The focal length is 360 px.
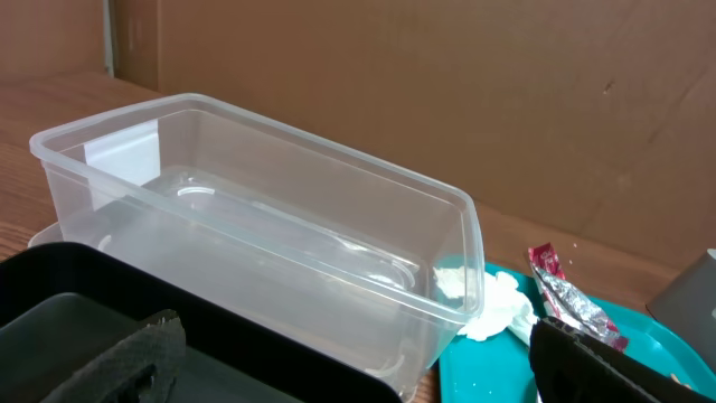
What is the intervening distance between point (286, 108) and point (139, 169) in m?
0.318

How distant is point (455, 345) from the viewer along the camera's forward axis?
0.324 meters

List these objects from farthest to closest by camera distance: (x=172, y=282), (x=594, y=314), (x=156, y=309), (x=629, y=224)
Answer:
(x=629, y=224) → (x=594, y=314) → (x=172, y=282) → (x=156, y=309)

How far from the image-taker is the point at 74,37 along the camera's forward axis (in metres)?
0.575

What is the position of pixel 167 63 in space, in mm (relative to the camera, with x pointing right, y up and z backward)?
(-331, 241, -623)

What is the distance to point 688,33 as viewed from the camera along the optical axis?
0.462m

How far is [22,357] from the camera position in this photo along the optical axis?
0.217m

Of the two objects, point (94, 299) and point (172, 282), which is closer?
point (94, 299)

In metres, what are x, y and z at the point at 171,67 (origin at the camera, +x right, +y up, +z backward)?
(-0.324, 0.234, -0.625)

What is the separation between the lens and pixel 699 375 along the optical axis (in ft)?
1.243

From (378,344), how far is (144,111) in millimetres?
280

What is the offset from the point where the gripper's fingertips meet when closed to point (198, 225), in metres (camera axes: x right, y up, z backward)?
(-0.097, 0.020, -0.125)

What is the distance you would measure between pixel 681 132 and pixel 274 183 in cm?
57.6

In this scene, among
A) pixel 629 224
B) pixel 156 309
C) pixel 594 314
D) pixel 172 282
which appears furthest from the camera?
pixel 629 224

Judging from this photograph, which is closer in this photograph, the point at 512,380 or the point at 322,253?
the point at 512,380

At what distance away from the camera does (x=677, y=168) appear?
54.3 centimetres

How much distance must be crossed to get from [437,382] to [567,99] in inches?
17.56

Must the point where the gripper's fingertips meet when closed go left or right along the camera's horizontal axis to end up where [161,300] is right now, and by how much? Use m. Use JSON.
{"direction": "left", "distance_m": 0.133}

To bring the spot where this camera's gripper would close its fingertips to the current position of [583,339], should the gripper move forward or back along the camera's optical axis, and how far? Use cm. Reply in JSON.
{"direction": "back", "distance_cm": 1.8}

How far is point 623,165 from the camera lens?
55.4 centimetres

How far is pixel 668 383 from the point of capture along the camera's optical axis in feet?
0.201

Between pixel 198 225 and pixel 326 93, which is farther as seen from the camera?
pixel 326 93

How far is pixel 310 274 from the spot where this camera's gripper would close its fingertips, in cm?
12.5

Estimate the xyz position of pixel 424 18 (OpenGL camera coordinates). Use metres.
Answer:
(0.093, 0.261, -0.512)

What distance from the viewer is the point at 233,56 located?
594 mm

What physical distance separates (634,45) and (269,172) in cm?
50.4

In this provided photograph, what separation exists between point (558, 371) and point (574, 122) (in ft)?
1.819
